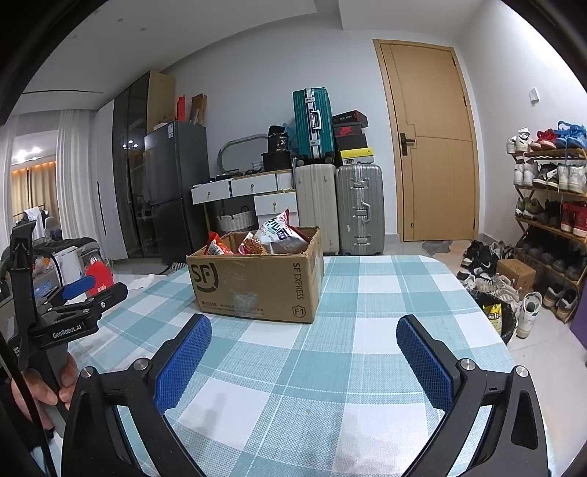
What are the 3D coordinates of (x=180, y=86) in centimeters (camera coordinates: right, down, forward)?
(-176.1, -241.1, 218.2)

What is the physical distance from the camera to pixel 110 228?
8.467 feet

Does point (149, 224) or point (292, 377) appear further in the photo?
point (149, 224)

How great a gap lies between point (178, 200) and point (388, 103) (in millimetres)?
2645

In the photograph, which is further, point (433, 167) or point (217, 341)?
point (433, 167)

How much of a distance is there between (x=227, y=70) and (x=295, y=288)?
10.436 feet

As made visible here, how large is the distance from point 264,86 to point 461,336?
9.651 ft

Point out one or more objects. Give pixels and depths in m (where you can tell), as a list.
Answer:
- brown cardboard box (256, 284): 0.341 m
- teal checked cloth (367, 330): 0.313 m
- shoe rack (550, 217)
- bin (493, 315): 0.514 m

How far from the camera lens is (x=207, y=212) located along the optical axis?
7.567 feet

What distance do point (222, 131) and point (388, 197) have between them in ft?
7.09

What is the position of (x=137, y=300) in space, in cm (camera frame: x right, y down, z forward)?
(-42.5, 11.7, 45.2)

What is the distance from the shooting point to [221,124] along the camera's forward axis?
233.8 cm

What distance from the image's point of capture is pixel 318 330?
327mm

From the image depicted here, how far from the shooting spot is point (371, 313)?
1.163 feet

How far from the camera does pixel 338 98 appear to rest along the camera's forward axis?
6.971 ft

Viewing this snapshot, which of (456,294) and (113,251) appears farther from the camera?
(113,251)

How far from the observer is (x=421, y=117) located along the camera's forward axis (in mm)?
2043

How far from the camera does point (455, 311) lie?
0.31m
